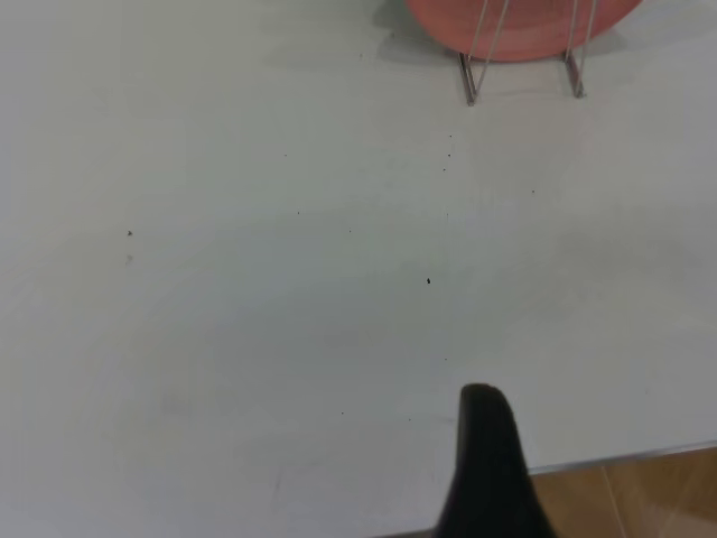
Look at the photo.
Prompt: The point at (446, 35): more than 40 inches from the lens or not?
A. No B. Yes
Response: A. No

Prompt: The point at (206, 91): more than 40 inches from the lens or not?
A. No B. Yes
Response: A. No

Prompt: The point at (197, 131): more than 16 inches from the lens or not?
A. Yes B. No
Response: A. Yes

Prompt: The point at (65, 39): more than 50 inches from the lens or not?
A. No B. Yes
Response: A. No

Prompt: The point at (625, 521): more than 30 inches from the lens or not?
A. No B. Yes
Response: A. No

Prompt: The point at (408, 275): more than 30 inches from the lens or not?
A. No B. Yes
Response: A. No

